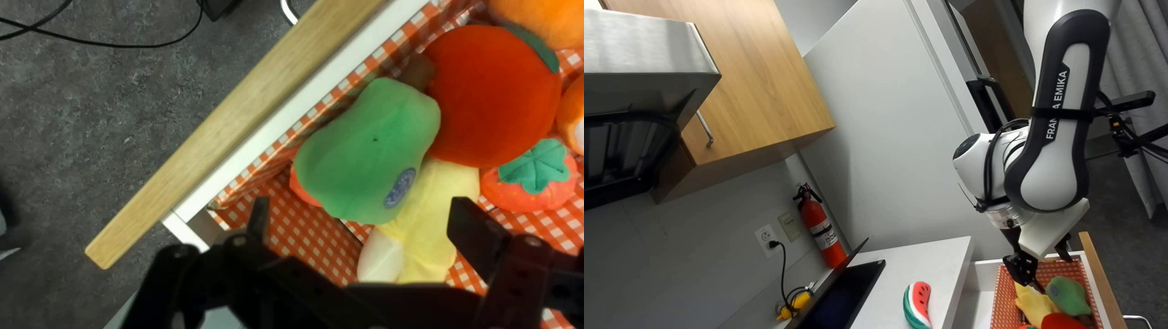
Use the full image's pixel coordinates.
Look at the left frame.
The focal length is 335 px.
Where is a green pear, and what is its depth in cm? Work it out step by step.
Location: (365, 150)
Opposite edges: (332, 216), (399, 81)
Apparent size = √((399 − 332)² + (216 − 81)²) = 151 px
True size ≈ 7.8 cm
Depth = focal length × true size / apparent size = 335 × 7.8 / 151 = 17.3 cm
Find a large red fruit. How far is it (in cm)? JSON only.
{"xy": [493, 95], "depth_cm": 16.9}
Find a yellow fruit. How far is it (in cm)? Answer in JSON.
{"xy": [429, 233], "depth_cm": 22.4}
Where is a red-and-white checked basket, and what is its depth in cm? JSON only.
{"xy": [313, 233], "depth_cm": 25.9}
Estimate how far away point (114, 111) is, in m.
1.185
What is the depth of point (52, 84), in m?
1.201
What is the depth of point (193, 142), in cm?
16.1
